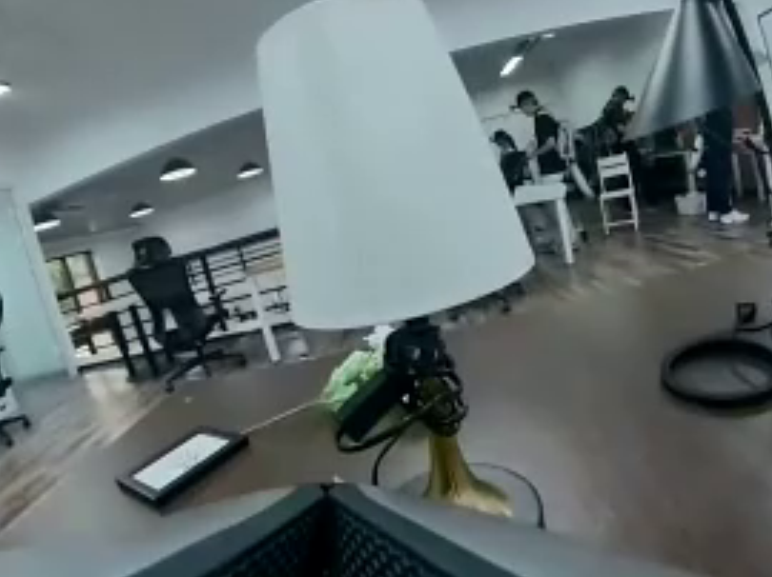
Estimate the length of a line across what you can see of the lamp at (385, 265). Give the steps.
Actual span ≈ 12.2 cm
Edge pixels: (290, 281), (527, 242)
Apparent span = √((527 - 290)² + (281 - 242)²) = 240 px
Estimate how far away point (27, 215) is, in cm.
418.7
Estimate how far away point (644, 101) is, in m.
0.358
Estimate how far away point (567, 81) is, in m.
4.289
